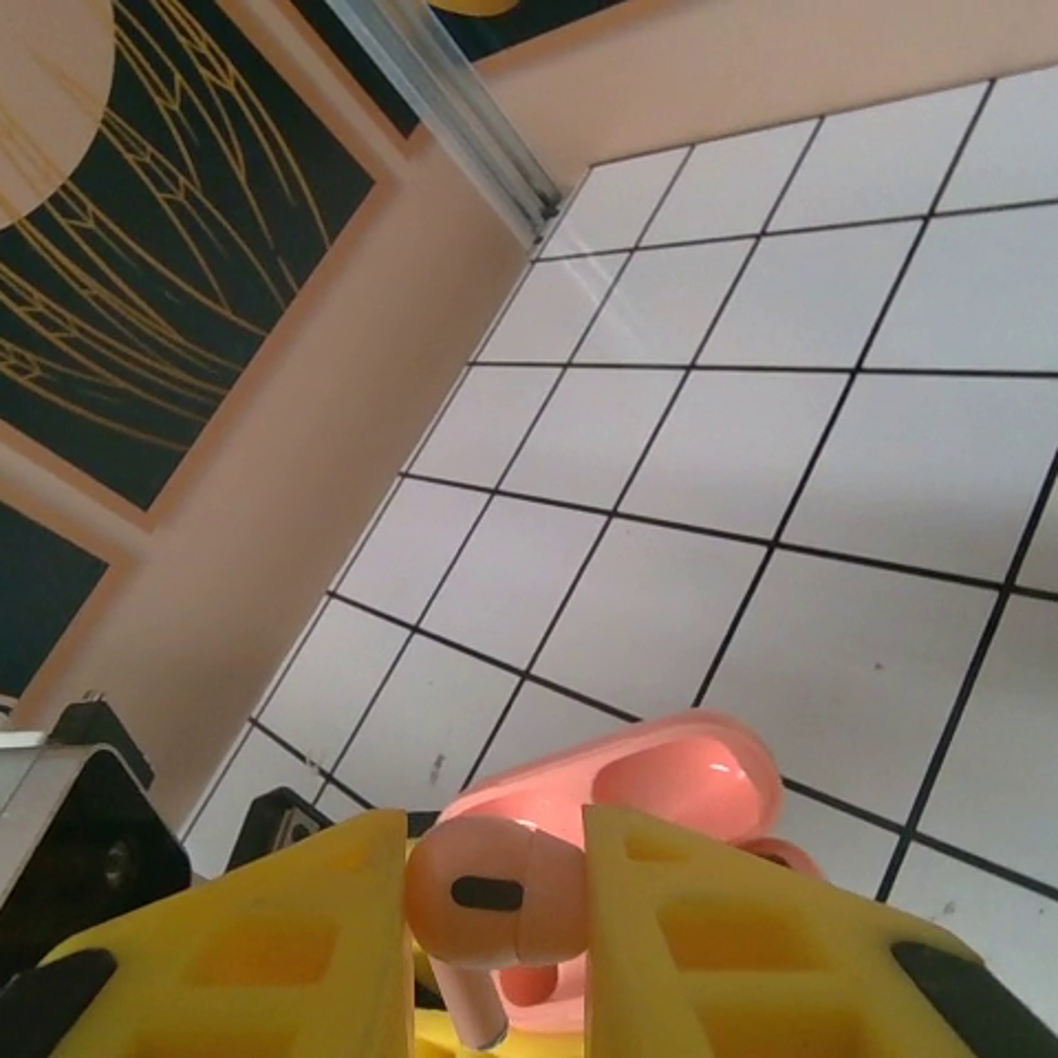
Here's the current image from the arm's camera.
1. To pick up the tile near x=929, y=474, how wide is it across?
9.2 cm
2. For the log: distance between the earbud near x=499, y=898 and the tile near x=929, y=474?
34.9 cm
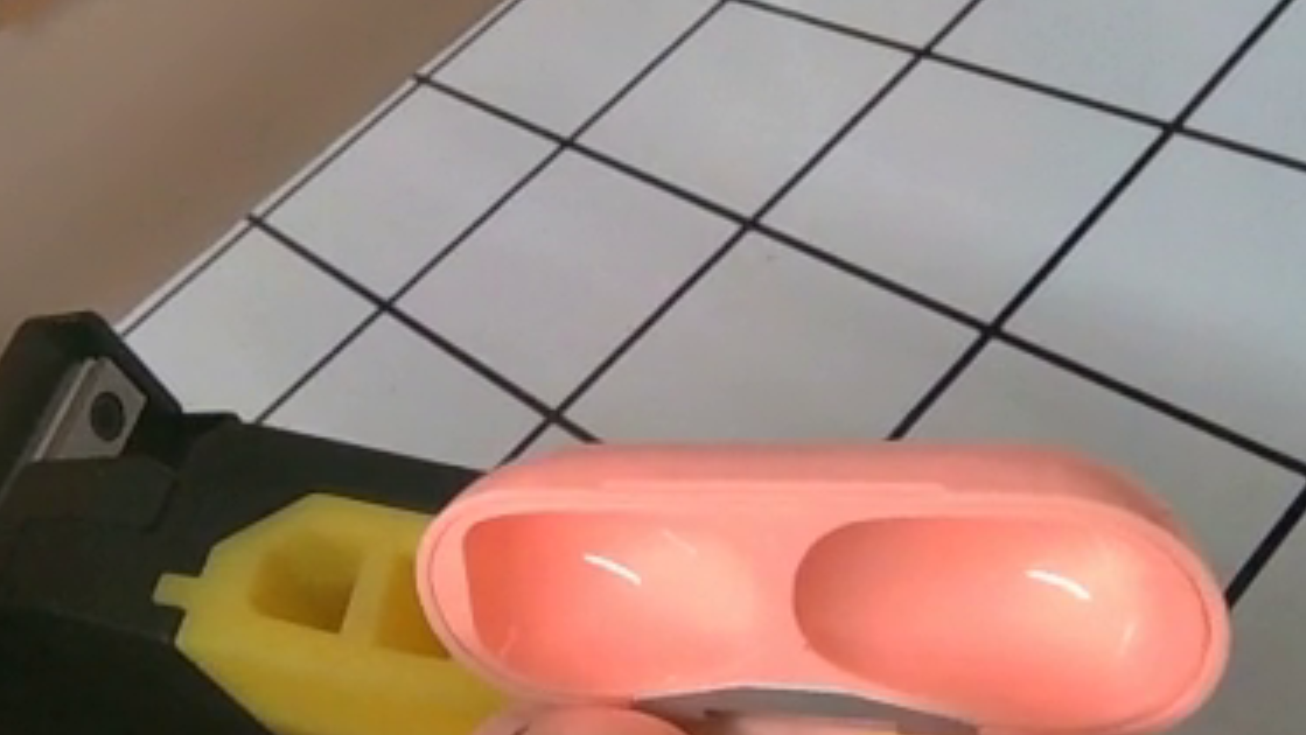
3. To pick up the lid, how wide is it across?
1.9 cm
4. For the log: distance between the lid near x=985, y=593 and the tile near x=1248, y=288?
34.9 cm
